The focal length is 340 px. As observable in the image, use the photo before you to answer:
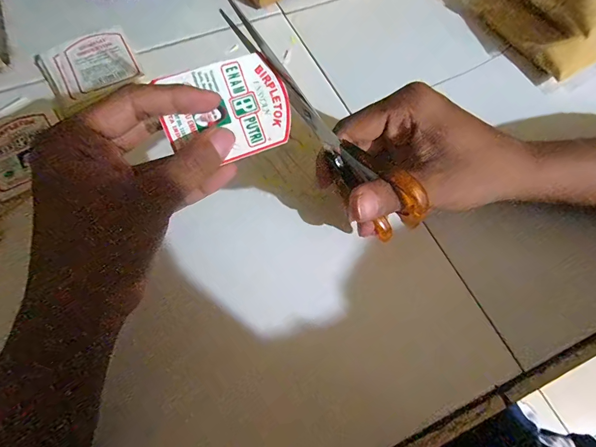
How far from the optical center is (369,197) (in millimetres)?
168

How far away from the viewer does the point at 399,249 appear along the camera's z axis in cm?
26.7

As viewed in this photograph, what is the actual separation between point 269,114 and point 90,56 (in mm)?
234

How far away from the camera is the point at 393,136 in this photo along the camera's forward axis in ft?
0.68

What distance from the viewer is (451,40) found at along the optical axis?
45.4cm

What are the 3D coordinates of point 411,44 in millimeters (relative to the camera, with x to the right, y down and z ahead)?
(166, -263, 492)

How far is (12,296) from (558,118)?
0.48 meters

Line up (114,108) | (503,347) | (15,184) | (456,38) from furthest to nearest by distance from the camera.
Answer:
(456,38), (15,184), (503,347), (114,108)

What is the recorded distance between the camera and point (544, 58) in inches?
12.66

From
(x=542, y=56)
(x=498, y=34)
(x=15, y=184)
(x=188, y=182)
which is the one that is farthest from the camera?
(x=498, y=34)

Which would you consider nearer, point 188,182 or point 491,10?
point 188,182

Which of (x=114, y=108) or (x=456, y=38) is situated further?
(x=456, y=38)

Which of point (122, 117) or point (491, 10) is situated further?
point (491, 10)

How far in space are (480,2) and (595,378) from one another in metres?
1.14

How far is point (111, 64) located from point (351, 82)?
381 mm

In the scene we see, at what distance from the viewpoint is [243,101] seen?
7.68 inches

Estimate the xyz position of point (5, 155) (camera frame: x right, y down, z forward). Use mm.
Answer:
(-245, -57, 281)

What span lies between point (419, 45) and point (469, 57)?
2.87 inches

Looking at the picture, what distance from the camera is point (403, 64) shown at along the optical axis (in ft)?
1.69

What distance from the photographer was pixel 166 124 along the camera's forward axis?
0.616 ft

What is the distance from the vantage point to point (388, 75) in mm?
540

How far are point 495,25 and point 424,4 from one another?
0.417 feet

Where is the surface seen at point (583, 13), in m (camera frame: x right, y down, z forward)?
(0.255, -0.187, 0.299)
